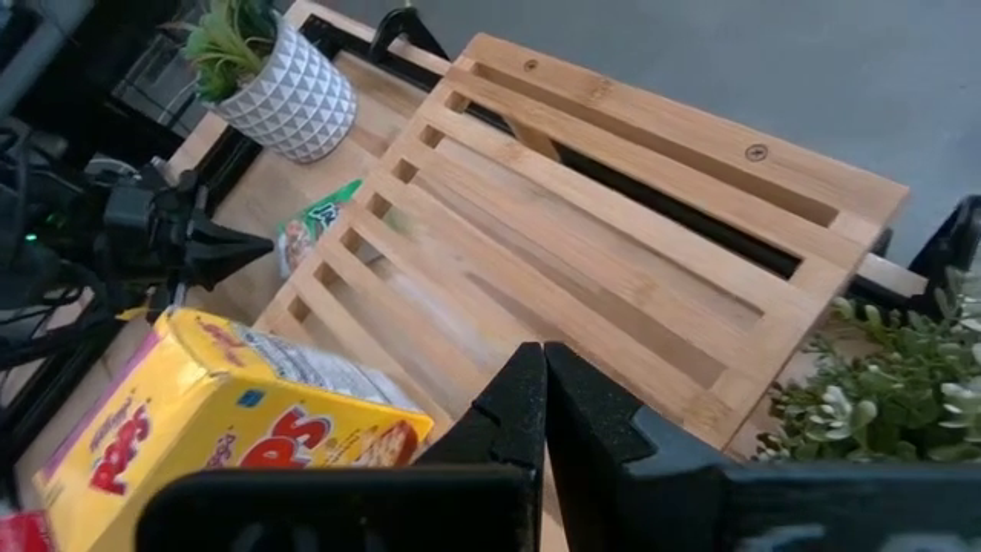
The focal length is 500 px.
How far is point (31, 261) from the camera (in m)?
0.403
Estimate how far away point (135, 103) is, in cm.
100.2
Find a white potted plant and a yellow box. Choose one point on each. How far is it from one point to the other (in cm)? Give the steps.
White potted plant: at (273, 86), depth ≈ 52.5 cm
Yellow box: at (226, 397), depth ≈ 14.7 cm
Gap in the image plane ≈ 28.7 cm
Depth gap = 52.5 - 14.7 = 37.8 cm
Total distance = √(gap in the image plane² + depth gap²) = √(28.7² + 37.8²) = 47.5 cm
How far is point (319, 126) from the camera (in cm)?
58.1
